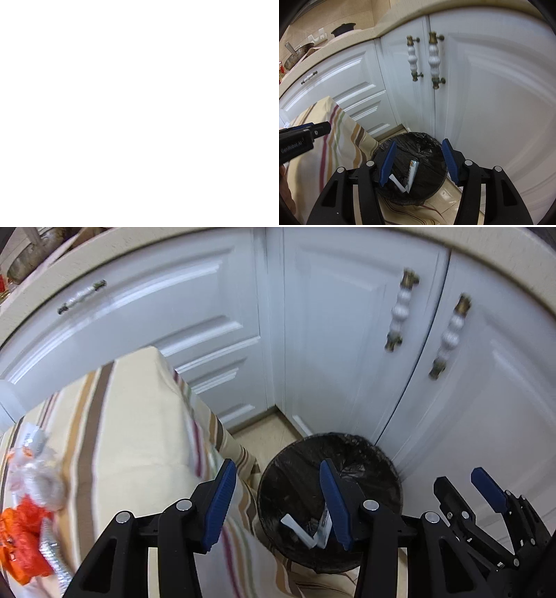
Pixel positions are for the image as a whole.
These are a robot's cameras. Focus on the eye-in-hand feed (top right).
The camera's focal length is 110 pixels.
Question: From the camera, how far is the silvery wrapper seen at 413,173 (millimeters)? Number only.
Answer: 360

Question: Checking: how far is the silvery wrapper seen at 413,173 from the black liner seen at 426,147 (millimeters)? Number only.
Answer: 117

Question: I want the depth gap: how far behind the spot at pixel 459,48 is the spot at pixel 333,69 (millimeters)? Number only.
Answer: 221

